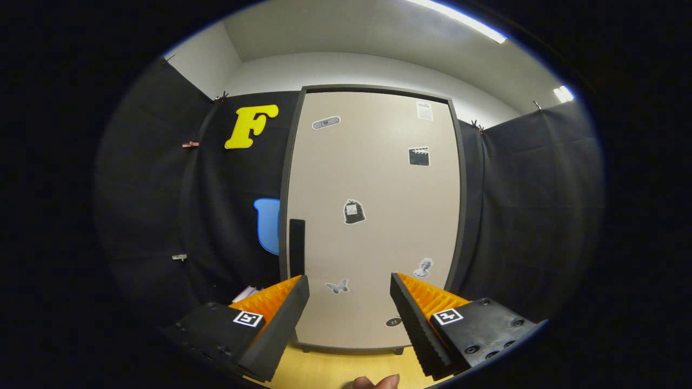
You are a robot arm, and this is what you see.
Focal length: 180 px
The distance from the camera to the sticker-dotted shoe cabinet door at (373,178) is 32.3 cm.
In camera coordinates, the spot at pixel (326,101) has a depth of 32.8 cm.
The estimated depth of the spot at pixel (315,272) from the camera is 31.8 cm.
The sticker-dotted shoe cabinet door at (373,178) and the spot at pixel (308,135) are 16.4 cm apart.
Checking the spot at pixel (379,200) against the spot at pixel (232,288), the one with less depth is the spot at pixel (379,200).
